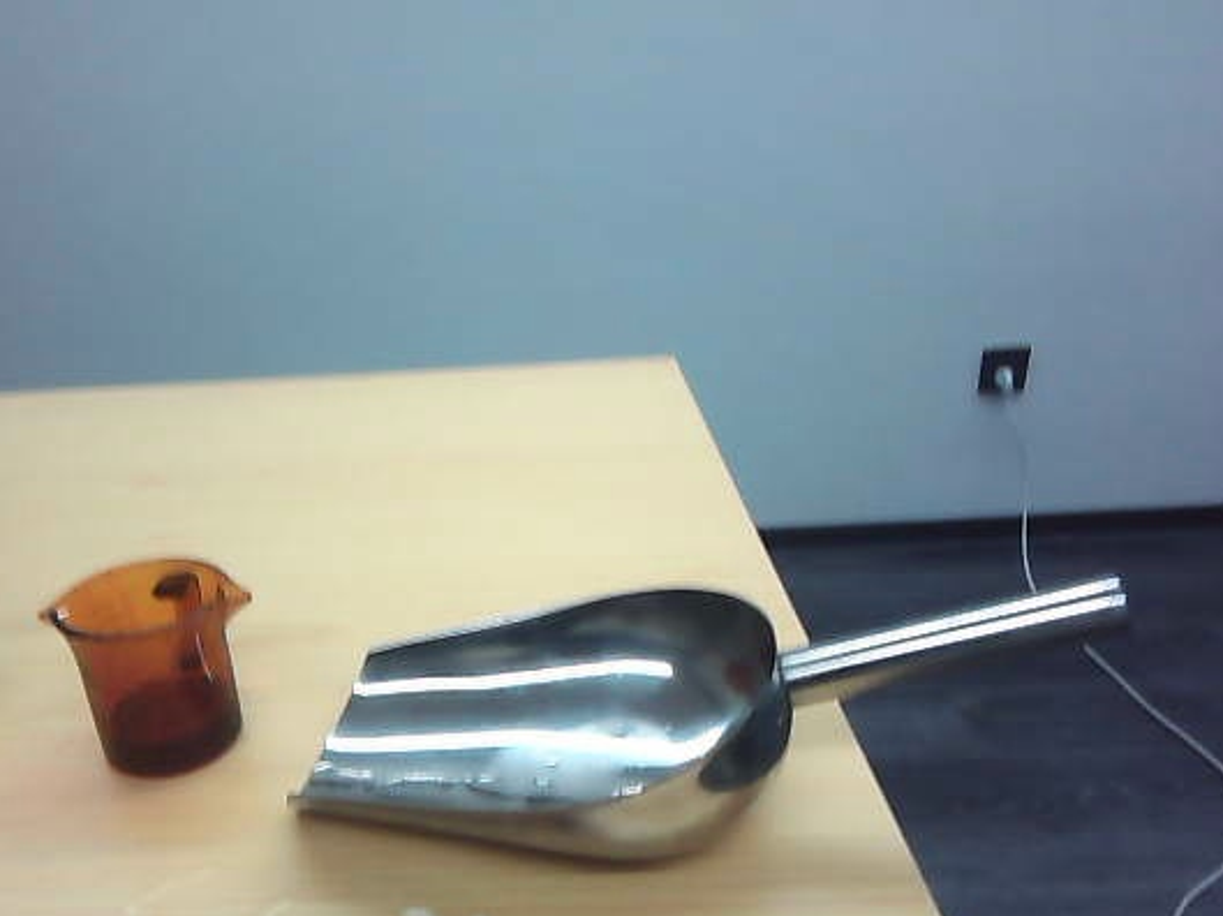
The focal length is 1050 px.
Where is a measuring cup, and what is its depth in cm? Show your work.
Location: (144, 625)
Edges: (126, 565), (216, 758)
Size in the image = √((216 - 126)² + (758 - 565)²) = 213 px
True size ≈ 8.1 cm
Depth = focal length × true size / size in the image = 1050 × 8.1 / 213 = 39.9 cm
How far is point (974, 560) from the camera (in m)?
2.096
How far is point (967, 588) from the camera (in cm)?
200.6
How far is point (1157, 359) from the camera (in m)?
1.956
